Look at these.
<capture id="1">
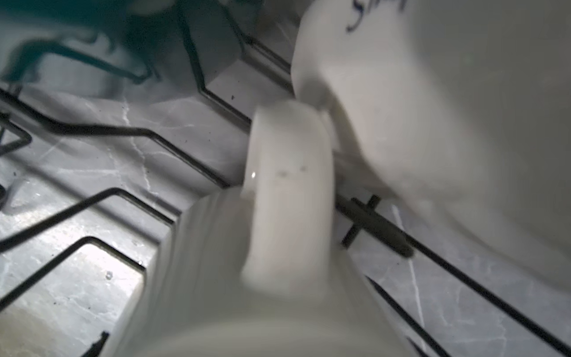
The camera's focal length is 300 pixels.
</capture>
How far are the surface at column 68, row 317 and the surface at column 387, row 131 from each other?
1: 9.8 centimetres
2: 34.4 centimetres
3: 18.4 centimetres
3: 18.4 centimetres
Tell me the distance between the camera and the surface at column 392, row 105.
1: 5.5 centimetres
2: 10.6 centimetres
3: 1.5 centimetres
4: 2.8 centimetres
1: 5.5 centimetres
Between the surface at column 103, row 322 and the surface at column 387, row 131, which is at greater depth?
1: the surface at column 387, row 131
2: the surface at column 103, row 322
2: the surface at column 103, row 322
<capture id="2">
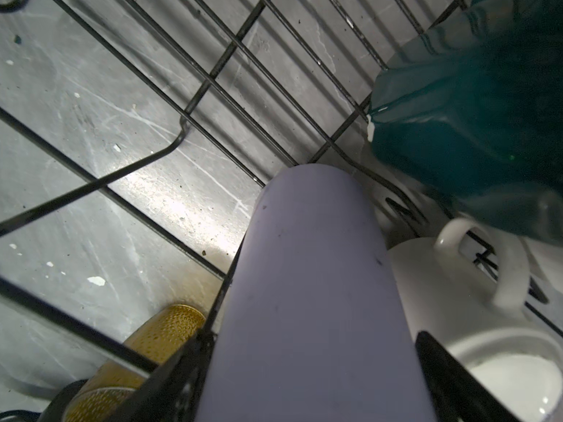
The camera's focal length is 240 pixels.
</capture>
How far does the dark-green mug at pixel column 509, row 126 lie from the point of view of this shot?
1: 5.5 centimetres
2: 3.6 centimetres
1: 5.5 centimetres
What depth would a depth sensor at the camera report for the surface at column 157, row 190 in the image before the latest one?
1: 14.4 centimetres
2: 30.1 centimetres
1: 14.4 centimetres
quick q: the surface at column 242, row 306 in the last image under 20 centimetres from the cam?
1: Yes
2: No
1: Yes
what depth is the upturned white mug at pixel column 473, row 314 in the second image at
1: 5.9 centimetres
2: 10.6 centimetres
2: 10.6 centimetres
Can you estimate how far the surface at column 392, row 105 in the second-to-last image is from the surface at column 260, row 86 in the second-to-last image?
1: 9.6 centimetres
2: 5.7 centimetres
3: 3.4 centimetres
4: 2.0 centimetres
1: 9.6 centimetres
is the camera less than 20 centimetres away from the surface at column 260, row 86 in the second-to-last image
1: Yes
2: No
1: Yes
